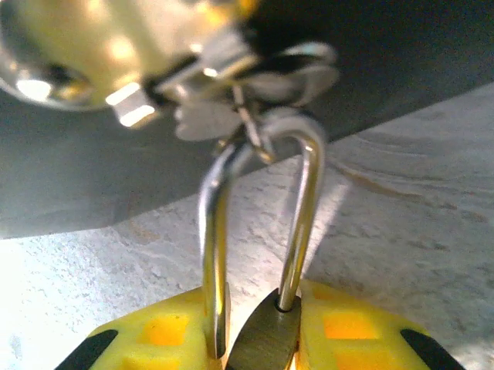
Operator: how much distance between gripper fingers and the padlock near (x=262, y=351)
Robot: About 2.5 centimetres
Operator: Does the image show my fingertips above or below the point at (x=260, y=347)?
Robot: Above
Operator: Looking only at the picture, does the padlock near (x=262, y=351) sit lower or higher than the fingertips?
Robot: Lower
